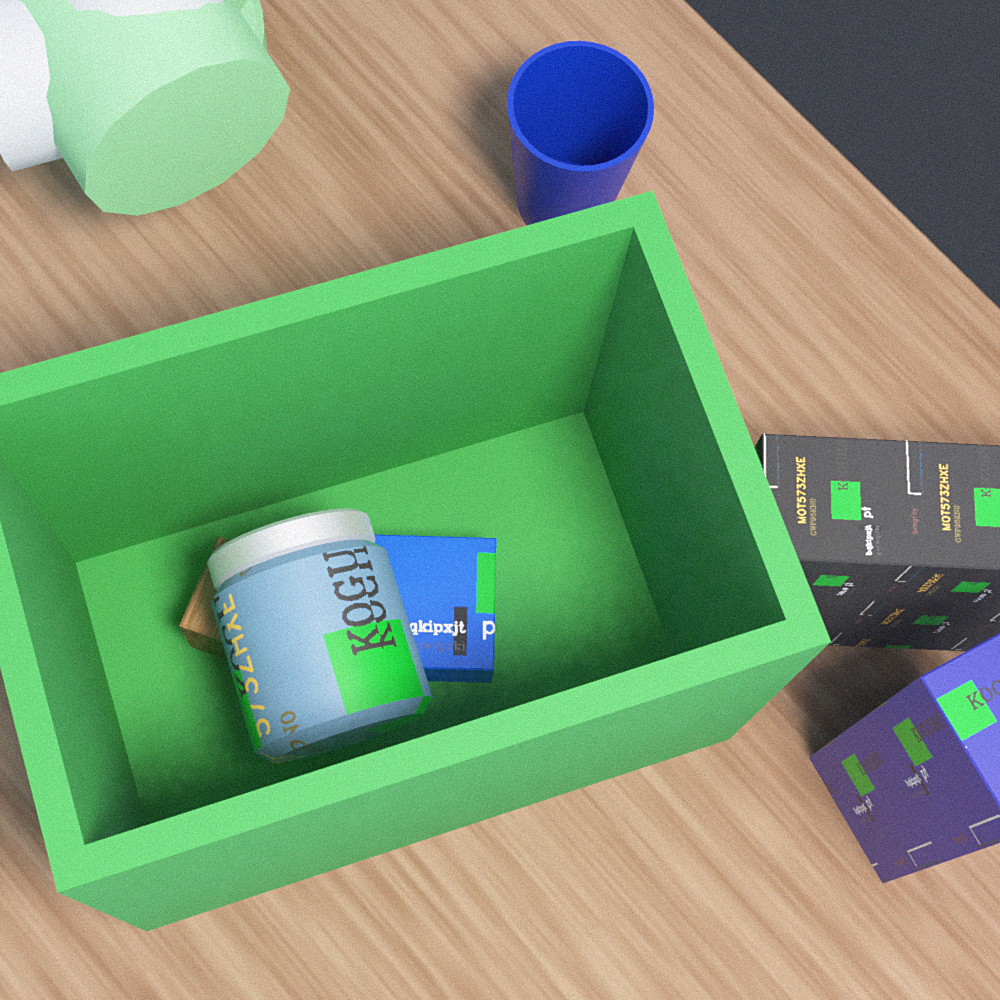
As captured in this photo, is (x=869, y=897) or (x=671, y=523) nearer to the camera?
(x=671, y=523)

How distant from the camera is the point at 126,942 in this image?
32.51 inches

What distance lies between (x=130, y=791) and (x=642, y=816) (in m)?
0.25

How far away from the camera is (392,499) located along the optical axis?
896 millimetres

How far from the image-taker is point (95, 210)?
940mm

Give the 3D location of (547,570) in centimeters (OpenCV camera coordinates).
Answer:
(2.4, 3.6, 88.8)

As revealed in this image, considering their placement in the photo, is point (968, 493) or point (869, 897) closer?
point (968, 493)

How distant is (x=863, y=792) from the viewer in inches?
31.97

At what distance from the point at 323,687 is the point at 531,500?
20.2 cm

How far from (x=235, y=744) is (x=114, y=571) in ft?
0.36

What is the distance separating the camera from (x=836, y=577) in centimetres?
76.1

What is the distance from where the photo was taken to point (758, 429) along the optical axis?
92.1cm

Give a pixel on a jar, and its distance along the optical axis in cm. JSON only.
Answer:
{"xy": [316, 635], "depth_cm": 74.3}

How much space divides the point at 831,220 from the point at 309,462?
32.8 centimetres

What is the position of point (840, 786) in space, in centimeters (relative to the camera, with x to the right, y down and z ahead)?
(16.6, 13.9, 84.1)

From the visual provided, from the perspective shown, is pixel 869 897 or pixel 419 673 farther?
pixel 869 897

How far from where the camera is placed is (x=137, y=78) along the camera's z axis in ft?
2.50

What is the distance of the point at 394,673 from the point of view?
0.75m
